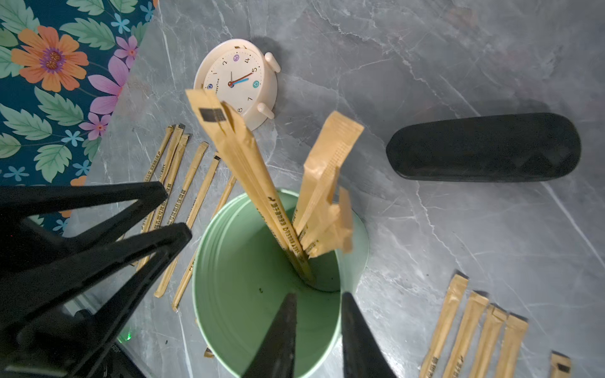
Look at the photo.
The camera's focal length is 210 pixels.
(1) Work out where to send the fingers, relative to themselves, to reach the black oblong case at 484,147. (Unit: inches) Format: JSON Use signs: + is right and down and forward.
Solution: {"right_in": 6.3, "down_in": -1.1, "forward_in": 5.2}
